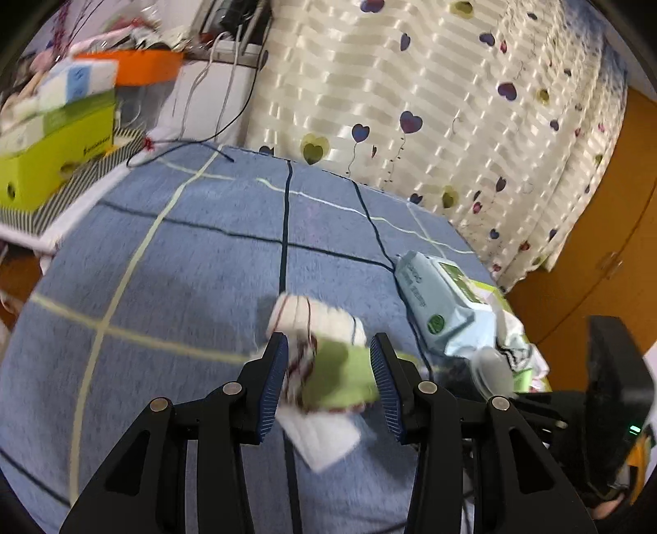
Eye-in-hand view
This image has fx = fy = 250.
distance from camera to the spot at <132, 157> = 34 centimetres
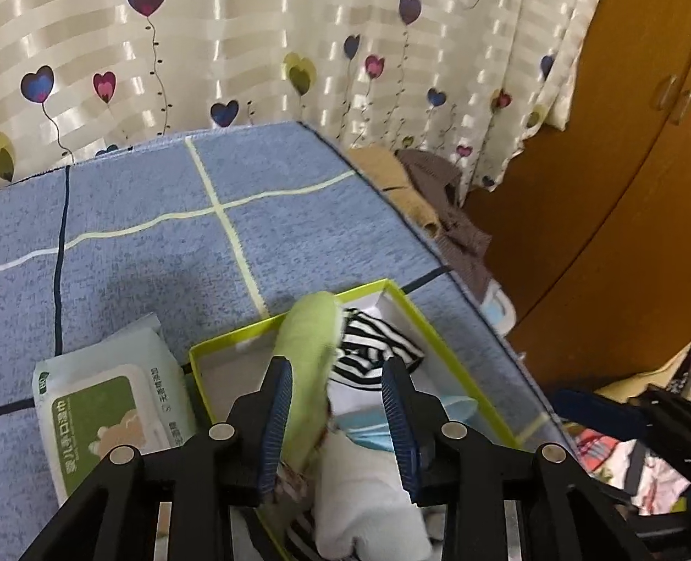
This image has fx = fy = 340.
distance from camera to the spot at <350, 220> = 33 centimetres
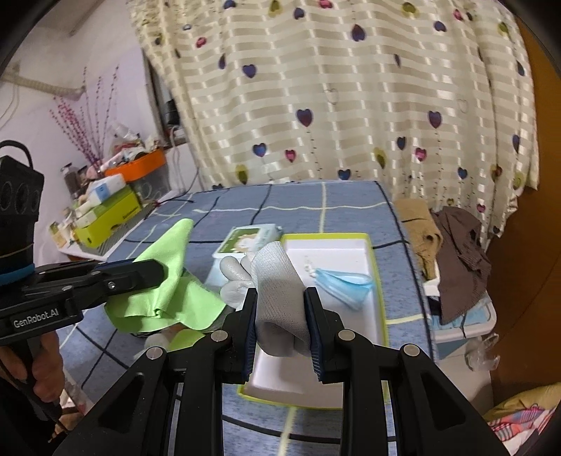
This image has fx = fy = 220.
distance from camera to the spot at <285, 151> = 69 centimetres
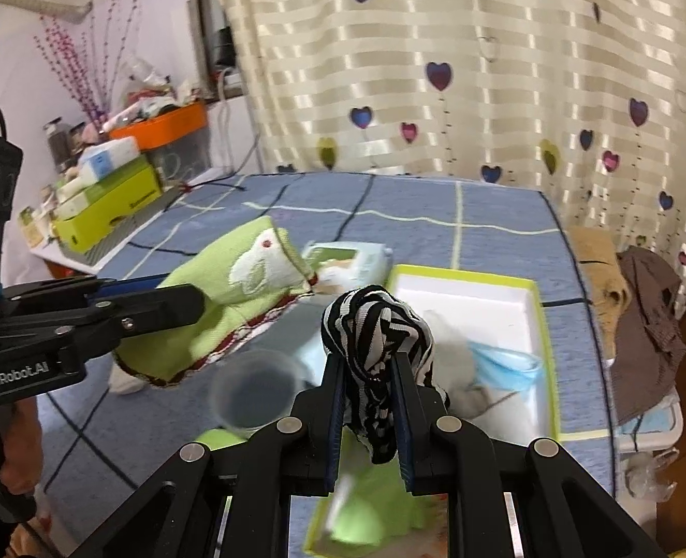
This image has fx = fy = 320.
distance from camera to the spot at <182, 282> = 14 centimetres
